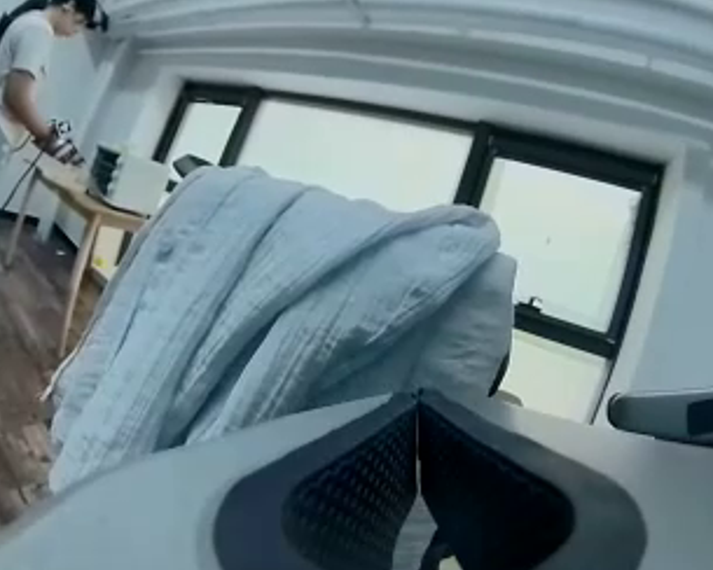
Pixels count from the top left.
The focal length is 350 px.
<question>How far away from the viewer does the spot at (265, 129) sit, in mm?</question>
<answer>About 2266 millimetres</answer>
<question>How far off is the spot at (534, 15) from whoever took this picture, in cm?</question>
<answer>About 94.0 centimetres</answer>
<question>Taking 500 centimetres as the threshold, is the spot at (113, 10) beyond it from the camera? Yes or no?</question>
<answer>No</answer>
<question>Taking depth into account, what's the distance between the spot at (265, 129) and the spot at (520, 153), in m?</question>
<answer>About 1.684 metres</answer>
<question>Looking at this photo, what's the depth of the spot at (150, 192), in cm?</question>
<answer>About 154.9 centimetres</answer>
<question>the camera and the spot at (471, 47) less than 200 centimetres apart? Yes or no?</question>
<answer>Yes</answer>
